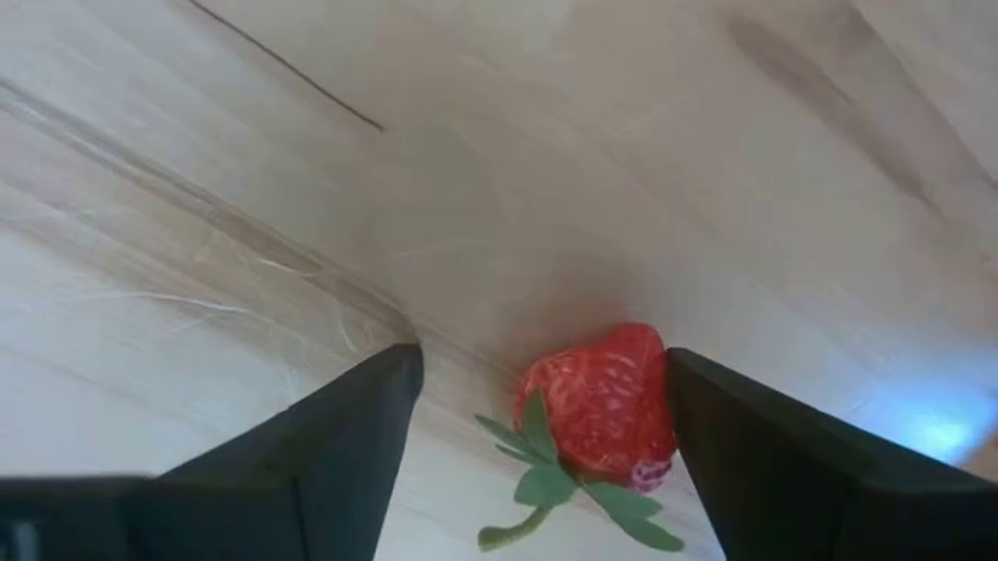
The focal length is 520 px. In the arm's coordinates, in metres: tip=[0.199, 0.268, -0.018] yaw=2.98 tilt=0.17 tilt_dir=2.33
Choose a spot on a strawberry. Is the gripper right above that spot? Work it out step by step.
Strawberry: at (601, 409)
Where the gripper would land: (547, 367)
Error right in the picture ≈ 0.007 m
Error up in the picture ≈ 0.000 m
Picture right, in the arm's axes = (cos(yaw), sin(yaw)) = (cos(2.98), sin(2.98)) = (-0.987, 0.161)
Picture up, in the arm's axes = (-sin(yaw), cos(yaw)) = (-0.161, -0.987)
Move = error right * picture right + error up * picture up = 0.007 * (-0.987, 0.161) + 0.000 * (-0.161, -0.987) = (-0.007, 0.001) m
Goal = tip + move = (0.199, 0.268) + (-0.007, 0.001) = (0.192, 0.269) m
Distance to move = sqrt((-0.007)^2 + 0.001^2) = 0.007 m
Lined up (within 0.02 m)? 0.007 < 0.02, so yes
